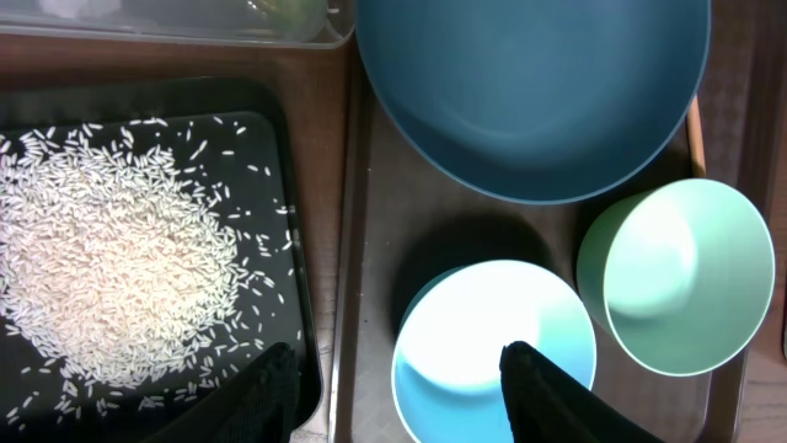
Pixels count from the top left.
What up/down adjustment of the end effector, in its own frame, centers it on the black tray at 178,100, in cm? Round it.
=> up 4
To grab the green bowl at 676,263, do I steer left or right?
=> right
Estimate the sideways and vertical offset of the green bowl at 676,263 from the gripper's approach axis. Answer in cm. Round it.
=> right 20 and down 8
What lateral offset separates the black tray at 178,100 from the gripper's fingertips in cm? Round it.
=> left 12
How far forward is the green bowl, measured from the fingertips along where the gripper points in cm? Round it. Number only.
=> 17
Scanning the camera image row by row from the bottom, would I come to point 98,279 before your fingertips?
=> no
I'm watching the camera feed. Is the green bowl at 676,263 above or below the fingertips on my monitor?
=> above
